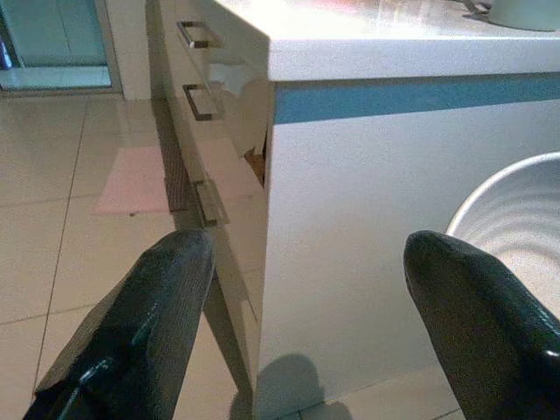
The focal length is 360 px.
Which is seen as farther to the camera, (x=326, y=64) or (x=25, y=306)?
(x=25, y=306)

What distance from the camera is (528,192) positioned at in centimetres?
19.9

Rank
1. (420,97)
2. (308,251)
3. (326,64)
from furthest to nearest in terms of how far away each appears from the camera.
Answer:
1. (308,251)
2. (420,97)
3. (326,64)

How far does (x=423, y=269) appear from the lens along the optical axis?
0.095 metres

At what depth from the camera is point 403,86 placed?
1.215 ft

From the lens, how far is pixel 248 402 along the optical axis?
0.821 m

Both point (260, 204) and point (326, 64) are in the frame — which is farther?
point (260, 204)

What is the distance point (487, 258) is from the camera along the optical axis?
0.257 ft

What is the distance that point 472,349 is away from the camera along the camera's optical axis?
7.2 centimetres

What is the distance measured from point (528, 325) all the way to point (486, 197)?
0.487ft

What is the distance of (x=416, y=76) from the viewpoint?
13.84 inches

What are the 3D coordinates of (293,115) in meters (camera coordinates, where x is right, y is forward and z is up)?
(0.010, 0.344, 0.090)

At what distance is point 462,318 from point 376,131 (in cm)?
34.3

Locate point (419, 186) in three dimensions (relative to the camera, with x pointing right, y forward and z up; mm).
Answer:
(183, 481, 29)

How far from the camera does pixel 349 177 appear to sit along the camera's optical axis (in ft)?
1.386

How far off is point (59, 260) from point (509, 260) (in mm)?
1191

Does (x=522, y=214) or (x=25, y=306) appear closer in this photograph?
(x=522, y=214)

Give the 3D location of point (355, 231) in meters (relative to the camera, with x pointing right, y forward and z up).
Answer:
(0.098, 0.487, -0.031)

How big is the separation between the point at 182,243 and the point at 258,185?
0.342 meters

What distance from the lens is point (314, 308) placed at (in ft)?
1.869

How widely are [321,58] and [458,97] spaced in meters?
0.205

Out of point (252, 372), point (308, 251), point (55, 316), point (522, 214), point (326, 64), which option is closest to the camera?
point (522, 214)

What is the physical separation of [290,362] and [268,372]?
45 mm
